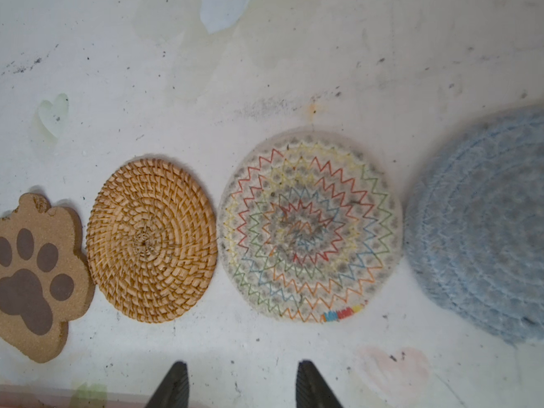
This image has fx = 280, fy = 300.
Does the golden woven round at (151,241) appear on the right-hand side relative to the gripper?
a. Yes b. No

b.

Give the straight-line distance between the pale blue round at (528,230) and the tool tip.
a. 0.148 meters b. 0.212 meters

a.

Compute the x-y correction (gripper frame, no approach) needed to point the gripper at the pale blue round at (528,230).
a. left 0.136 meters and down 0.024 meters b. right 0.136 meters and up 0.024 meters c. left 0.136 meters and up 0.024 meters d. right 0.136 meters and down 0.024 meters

b.

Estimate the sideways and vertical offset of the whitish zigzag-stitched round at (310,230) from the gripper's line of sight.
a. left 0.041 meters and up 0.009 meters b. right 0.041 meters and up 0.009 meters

b.

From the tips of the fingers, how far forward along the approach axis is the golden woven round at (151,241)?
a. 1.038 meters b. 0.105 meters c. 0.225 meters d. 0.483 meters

b.

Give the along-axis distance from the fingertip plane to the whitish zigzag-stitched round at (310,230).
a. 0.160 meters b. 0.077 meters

b.

